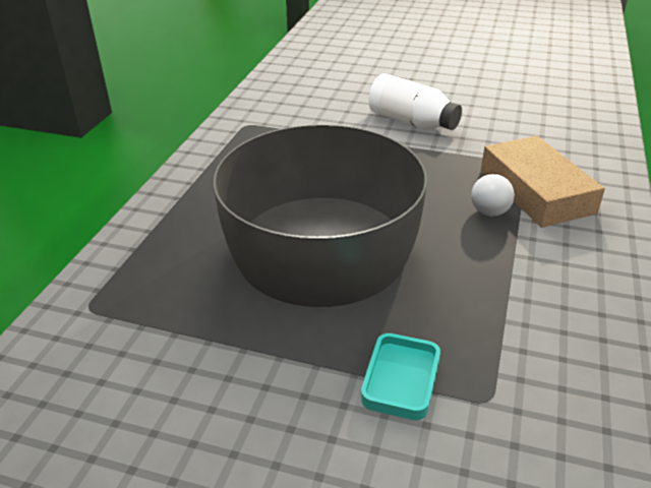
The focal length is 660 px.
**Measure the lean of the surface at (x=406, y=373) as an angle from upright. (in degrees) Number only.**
90

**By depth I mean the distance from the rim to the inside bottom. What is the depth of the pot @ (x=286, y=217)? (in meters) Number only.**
0.076

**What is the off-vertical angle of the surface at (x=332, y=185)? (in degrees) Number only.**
14

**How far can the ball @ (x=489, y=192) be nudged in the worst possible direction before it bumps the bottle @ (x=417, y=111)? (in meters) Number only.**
0.126

